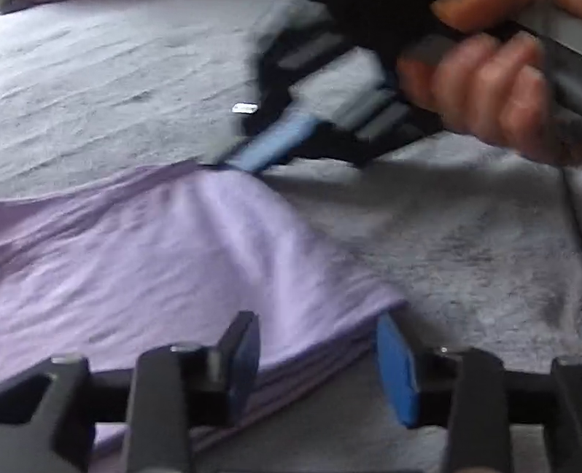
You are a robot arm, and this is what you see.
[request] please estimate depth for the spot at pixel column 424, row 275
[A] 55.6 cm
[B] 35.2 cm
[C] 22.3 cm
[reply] C
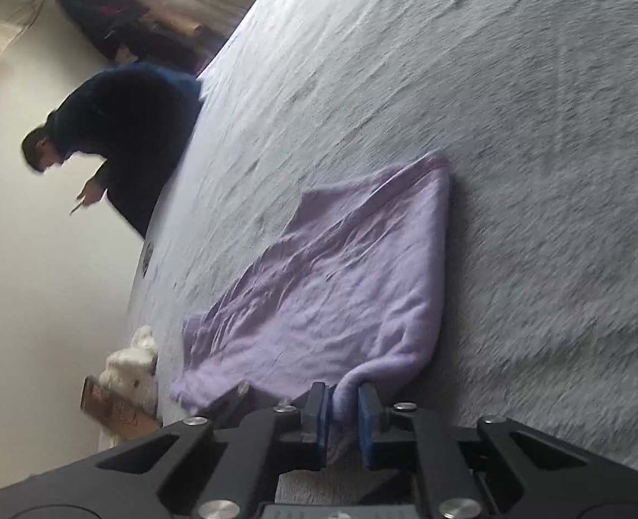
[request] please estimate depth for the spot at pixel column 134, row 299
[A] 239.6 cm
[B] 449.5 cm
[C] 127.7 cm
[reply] C
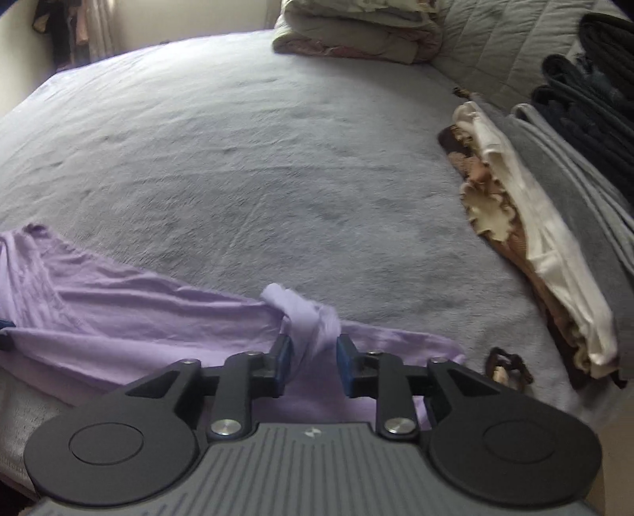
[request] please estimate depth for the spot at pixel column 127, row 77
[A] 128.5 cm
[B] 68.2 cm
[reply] B
